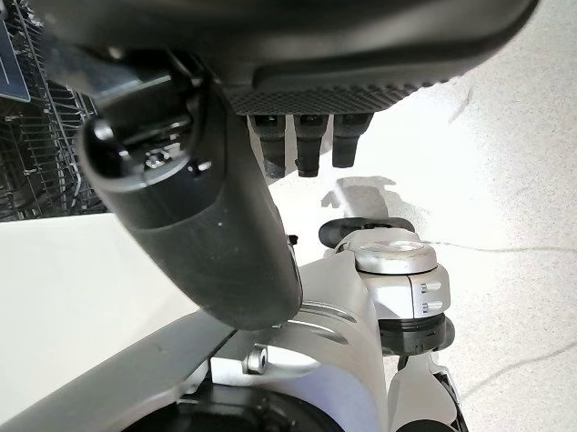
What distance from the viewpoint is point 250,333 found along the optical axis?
0.103 m

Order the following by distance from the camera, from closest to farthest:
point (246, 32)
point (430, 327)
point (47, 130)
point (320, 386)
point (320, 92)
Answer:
point (246, 32) → point (320, 92) → point (320, 386) → point (430, 327) → point (47, 130)

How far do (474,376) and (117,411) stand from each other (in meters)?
0.724

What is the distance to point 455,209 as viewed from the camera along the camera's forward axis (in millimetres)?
552

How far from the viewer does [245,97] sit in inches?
2.50

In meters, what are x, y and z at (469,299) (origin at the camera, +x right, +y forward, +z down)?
(0.367, 0.562, 0.171)

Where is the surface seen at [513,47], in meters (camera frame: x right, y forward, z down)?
(0.405, 0.506, -0.303)

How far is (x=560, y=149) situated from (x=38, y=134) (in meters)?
0.924

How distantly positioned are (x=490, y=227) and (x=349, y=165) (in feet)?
1.671

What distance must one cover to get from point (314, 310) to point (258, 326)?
0.173ft

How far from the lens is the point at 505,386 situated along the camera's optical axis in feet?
1.822

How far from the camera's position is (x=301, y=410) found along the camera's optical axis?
8.2 centimetres

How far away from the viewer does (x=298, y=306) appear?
0.098 m

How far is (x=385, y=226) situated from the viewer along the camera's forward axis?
56.2 cm

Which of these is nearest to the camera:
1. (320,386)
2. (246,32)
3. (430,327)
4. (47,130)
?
(246,32)

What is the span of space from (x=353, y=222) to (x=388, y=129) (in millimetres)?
202

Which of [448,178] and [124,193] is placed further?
[448,178]

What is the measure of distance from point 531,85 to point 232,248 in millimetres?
672

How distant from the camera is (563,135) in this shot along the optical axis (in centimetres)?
49.5

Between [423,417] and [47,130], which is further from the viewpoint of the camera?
[47,130]

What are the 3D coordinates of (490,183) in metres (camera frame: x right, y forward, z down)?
(0.384, 0.534, -0.062)

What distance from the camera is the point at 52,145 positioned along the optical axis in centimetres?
49.7

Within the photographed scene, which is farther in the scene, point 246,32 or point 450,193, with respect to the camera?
point 450,193
